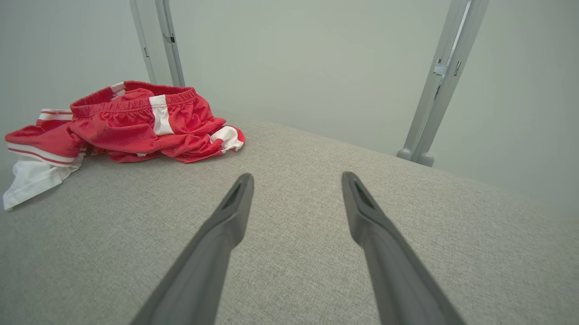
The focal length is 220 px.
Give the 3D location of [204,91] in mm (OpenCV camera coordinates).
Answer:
(-363, -301, 963)

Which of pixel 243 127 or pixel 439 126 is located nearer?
pixel 243 127

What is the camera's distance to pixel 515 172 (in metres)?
0.574

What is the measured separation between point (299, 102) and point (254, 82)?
0.621 feet

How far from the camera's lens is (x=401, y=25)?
54.3 centimetres

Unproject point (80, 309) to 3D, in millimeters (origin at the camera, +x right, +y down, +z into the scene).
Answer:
(-173, 124, 177)

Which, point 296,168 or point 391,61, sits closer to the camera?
point 296,168

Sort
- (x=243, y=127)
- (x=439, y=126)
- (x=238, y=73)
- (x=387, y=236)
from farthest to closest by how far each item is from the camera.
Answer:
(x=238, y=73)
(x=439, y=126)
(x=243, y=127)
(x=387, y=236)

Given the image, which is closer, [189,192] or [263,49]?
[189,192]

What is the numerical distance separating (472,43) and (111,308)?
30.50 inches

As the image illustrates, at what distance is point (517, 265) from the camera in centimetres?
21.2

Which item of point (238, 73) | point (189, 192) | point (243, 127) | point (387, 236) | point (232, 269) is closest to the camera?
point (387, 236)

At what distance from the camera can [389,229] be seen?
7.7 cm

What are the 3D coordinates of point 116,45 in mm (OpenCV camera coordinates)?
(-599, -405, 759)

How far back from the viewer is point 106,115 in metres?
0.306

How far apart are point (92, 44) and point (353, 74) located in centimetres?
82.4

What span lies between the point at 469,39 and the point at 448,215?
477 millimetres

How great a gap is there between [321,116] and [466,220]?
21.52 inches

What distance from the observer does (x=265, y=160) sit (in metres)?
0.354

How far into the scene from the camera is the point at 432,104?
0.603 m

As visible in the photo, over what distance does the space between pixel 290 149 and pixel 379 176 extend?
0.150m

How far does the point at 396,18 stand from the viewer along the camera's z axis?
541 mm

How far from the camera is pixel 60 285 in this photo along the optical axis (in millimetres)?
191
